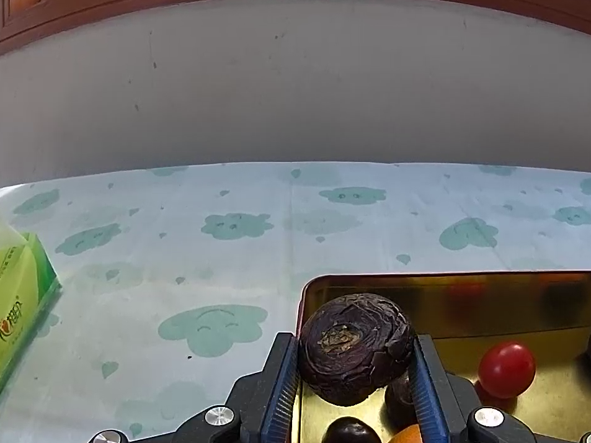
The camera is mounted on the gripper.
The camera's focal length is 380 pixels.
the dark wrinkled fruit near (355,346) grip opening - 0.037 m
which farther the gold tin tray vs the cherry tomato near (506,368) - the gold tin tray
